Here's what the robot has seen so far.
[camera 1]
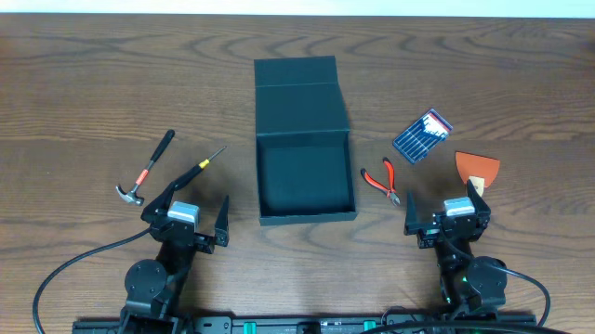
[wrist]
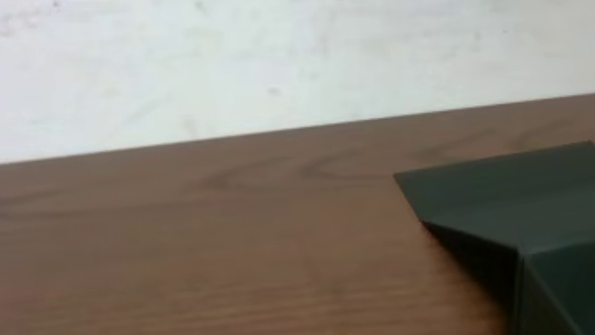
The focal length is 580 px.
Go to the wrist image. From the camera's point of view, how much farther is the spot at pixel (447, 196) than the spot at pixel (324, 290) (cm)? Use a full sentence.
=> Taking the spot at pixel (324, 290) as the reference, the spot at pixel (447, 196) is farther away by 7.6 cm.
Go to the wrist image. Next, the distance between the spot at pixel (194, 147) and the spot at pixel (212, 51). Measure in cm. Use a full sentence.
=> The estimated distance from the spot at pixel (212, 51) to the spot at pixel (194, 147) is 9.6 cm.
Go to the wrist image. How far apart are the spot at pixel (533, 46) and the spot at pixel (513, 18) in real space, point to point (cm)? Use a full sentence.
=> Going straight from the spot at pixel (533, 46) to the spot at pixel (513, 18) covers 4.1 cm.
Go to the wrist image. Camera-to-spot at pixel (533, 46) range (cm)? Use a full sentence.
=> The camera is separated from the spot at pixel (533, 46) by 58.8 cm.
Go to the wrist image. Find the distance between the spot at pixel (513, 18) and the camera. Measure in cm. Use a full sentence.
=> The spot at pixel (513, 18) is at a depth of 57.5 cm.
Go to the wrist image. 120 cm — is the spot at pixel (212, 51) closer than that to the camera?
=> yes
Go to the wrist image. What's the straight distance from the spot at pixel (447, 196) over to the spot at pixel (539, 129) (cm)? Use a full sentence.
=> The vector from the spot at pixel (447, 196) to the spot at pixel (539, 129) has a length of 16.3 cm.
